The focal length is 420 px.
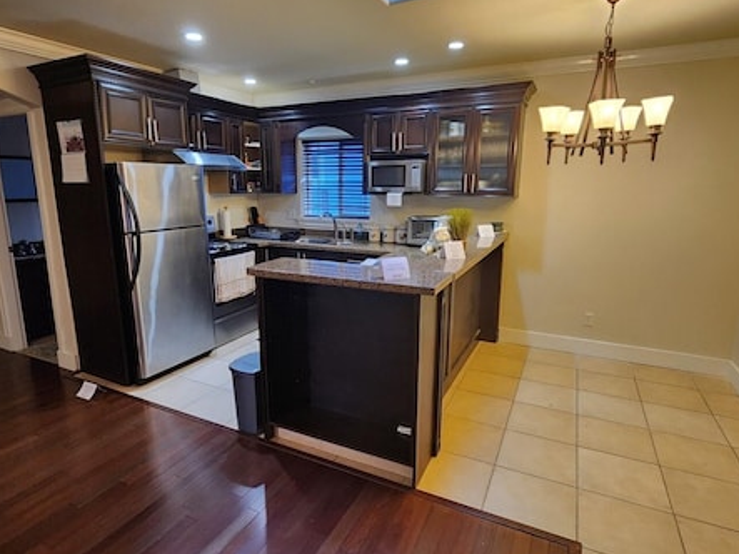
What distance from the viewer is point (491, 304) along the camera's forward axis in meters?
4.23

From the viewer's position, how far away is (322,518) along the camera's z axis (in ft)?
6.63

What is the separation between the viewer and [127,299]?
310 centimetres

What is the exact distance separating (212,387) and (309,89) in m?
3.28

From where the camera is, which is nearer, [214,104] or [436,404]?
[436,404]

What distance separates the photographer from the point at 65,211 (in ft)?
10.3

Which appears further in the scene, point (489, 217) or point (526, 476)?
point (489, 217)

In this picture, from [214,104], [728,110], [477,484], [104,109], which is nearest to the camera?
[477,484]

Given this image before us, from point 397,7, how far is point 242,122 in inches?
96.3

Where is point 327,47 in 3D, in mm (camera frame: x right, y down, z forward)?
(-329, -1760, 3207)

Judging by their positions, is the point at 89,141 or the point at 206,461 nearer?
the point at 206,461

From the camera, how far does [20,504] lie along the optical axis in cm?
203

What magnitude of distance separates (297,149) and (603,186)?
10.1 ft

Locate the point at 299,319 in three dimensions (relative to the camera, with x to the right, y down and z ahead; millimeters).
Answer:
(-438, 259, 2593)

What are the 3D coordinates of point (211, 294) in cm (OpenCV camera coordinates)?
(-142, 15, 370)

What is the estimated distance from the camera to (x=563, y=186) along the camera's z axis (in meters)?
3.83

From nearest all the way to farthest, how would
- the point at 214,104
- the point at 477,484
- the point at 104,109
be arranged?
the point at 477,484
the point at 104,109
the point at 214,104

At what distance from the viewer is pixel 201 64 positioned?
3596 mm

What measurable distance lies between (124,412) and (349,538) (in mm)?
1893

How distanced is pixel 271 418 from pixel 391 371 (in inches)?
31.5

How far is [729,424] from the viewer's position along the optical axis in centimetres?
292

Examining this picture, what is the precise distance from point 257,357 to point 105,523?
3.63ft

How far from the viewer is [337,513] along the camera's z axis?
2.06 m
